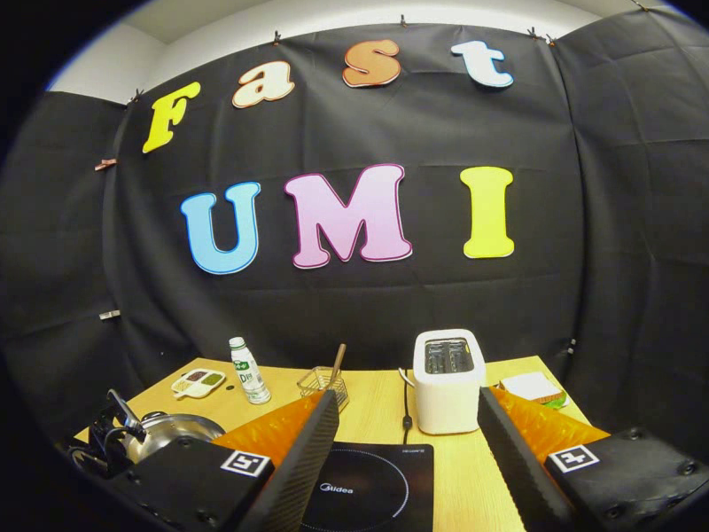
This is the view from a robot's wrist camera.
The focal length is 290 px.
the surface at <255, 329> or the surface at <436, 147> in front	the surface at <436, 147>
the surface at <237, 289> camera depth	36.1 in
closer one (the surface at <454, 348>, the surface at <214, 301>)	the surface at <454, 348>
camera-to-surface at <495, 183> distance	30.3 in
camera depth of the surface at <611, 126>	20.9 in
